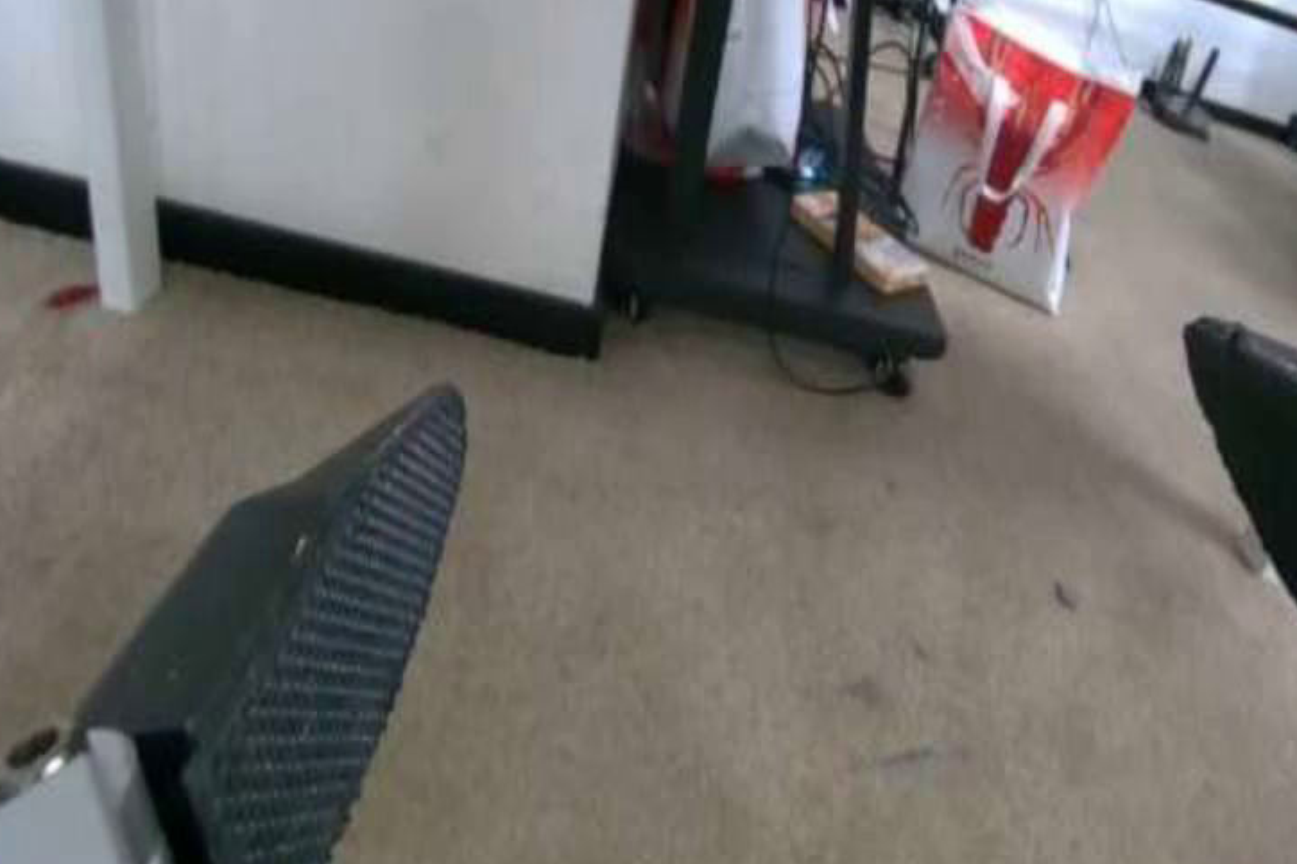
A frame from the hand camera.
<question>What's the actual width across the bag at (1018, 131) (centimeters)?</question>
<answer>25.7</answer>
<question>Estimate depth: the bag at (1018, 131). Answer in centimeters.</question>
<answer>127.3</answer>
